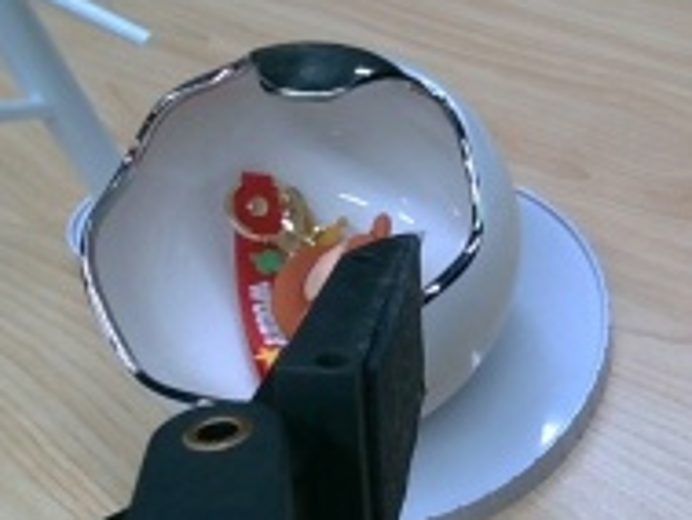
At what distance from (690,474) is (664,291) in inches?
3.10

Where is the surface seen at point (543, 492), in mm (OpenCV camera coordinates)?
(67, 79, 262)

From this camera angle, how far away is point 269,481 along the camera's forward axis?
0.066 meters

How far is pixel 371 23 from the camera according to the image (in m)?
0.472

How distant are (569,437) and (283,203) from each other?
141mm

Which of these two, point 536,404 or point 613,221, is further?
point 613,221

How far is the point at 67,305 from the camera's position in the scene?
1.252ft

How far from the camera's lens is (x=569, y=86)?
39.6 centimetres

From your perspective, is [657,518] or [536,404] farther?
[536,404]

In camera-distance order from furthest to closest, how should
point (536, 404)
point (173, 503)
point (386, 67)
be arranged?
1. point (536, 404)
2. point (386, 67)
3. point (173, 503)

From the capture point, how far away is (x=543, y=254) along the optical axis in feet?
1.021

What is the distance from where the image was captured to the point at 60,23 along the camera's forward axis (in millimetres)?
552

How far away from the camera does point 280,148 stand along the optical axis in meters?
0.316

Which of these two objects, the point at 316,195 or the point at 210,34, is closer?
the point at 316,195

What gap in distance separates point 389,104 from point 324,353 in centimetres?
19.7

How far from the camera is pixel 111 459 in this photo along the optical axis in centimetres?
32.1

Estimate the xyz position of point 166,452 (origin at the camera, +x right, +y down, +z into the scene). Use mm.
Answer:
(-14, 16, 70)

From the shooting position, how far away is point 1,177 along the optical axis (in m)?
0.457

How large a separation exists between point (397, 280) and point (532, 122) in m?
0.309

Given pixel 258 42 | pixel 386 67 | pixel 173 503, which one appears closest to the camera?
pixel 173 503

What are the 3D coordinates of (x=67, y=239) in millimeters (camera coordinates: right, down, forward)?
(-120, -9, 386)

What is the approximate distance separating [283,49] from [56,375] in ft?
0.588
